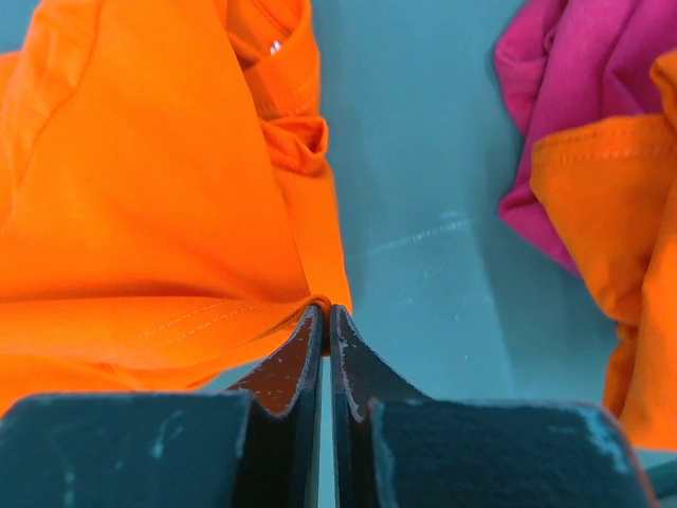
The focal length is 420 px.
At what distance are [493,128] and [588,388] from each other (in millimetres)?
165

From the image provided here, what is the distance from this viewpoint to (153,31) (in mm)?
175

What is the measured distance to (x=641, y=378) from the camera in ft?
0.51

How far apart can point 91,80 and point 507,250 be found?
22.6 cm

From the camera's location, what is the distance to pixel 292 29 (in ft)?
0.68

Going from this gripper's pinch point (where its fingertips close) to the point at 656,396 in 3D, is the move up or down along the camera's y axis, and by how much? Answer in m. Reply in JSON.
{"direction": "down", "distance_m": 0.032}

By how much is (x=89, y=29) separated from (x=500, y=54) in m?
0.20

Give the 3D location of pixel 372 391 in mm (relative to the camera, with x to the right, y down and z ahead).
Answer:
(6, 25, 76)

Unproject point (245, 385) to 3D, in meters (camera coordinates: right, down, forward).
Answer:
(-0.018, 0.025, 0.079)

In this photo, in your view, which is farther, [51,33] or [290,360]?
[51,33]

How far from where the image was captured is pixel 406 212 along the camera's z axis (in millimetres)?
232

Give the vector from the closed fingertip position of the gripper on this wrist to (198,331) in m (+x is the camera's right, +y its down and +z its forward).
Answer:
(-0.055, 0.011, 0.024)

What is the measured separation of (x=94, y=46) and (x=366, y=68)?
130mm

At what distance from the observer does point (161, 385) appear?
212mm

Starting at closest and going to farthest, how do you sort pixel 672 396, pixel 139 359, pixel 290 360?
pixel 290 360, pixel 672 396, pixel 139 359

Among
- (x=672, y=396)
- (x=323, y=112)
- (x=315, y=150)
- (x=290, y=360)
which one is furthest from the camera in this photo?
(x=323, y=112)

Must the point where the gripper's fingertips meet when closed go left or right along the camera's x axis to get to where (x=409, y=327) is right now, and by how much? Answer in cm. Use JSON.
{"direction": "right", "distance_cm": 4.5}

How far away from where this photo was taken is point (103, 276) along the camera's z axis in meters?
0.19

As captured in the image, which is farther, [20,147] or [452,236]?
[452,236]

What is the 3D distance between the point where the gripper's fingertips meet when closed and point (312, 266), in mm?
54

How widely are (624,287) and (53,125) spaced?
0.825 ft

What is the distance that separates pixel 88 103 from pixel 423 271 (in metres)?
0.19

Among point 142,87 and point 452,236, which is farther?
point 452,236

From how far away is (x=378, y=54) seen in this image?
0.731 ft

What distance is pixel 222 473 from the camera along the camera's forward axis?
3.0 centimetres

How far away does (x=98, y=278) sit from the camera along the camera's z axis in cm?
18.9

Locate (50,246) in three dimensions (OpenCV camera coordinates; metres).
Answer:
(-0.133, -0.005, 0.189)
